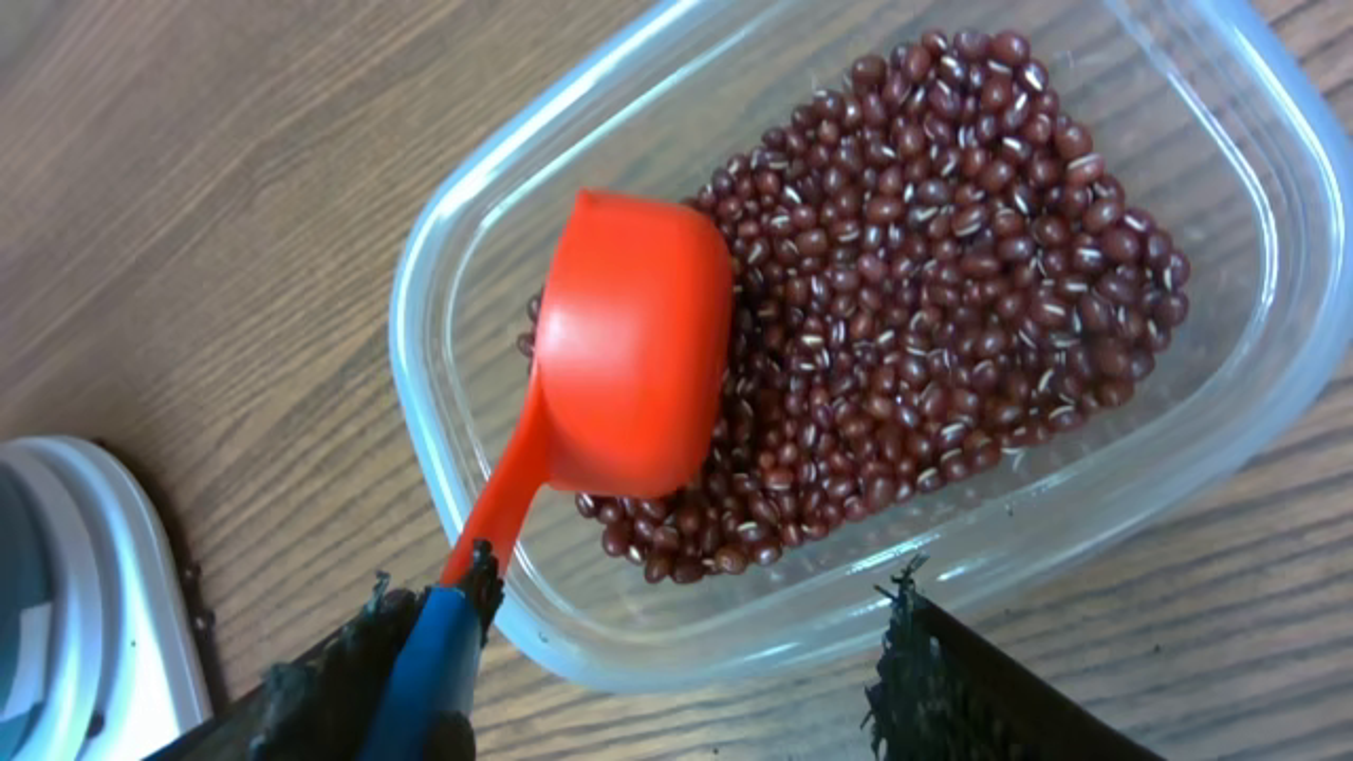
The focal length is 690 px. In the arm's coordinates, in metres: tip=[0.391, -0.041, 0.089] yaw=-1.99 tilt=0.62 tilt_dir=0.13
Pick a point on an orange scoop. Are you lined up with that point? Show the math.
Orange scoop: pixel (637, 305)
Going straight down, the gripper lands at: (774, 553)
Error right in the image ~ -0.017 m
Error up in the image ~ 0.051 m
Image right, in the arm's axes = (cos(yaw), sin(yaw)) = (cos(-1.99), sin(-1.99)) = (-0.407, -0.913)
Image up, in the arm's axes = (-sin(yaw), cos(yaw)) = (0.913, -0.407)
Move = error right * image right + error up * image up = -0.017 * (-0.407, -0.913) + 0.051 * (0.913, -0.407) = (0.053, -0.005) m
New position = tip + move = (0.391, -0.041) + (0.053, -0.005) = (0.444, -0.046) m
Distance to move = sqrt(0.053**2 + (-0.005)**2) = 0.053 m
Lined up (within 0.02 m)? 0.053 >= 0.02, so no
